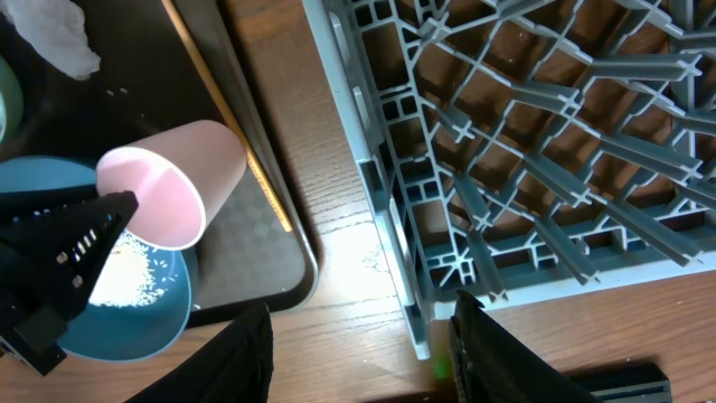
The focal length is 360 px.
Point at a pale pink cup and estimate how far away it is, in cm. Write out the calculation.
Location: (180, 167)
Endpoints: (158, 133), (196, 242)
Size in pixels = √((196 - 158)² + (242 - 133)²) = 115 px
True size ≈ 7.8 cm
Distance = focal length · true size / size in pixels = 360 · 7.8 / 115 = 24.4 cm
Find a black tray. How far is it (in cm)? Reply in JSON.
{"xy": [85, 118], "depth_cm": 30.8}
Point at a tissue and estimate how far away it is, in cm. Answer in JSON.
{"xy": [48, 20], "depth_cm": 27.4}
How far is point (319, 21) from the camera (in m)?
0.172
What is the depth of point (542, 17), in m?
0.242
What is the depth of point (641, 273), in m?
0.274
